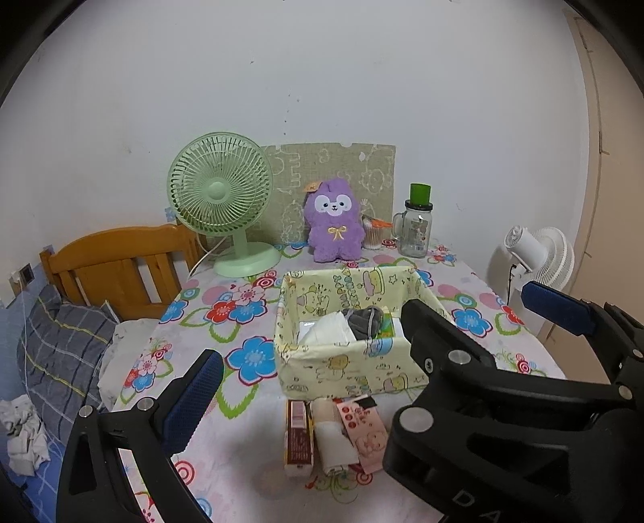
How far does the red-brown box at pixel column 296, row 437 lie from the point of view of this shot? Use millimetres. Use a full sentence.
From where the picture was taken, the red-brown box at pixel column 296, row 437 is about 189 mm away.
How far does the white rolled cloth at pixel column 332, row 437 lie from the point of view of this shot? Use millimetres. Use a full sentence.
From where the picture was taken, the white rolled cloth at pixel column 332, row 437 is about 218 mm away.
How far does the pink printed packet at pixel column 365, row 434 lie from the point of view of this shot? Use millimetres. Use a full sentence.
From where the picture was taken, the pink printed packet at pixel column 365, row 434 is about 225 mm away.
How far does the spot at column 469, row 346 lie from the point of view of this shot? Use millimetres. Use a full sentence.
From where the picture was taken, the spot at column 469, row 346 is about 68 mm away.
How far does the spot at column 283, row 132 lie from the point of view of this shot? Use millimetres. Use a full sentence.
From where the picture was taken, the spot at column 283, row 132 is about 559 mm away.
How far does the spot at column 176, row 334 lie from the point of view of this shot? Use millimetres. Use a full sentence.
From where the picture was taken, the spot at column 176, row 334 is about 375 mm away.
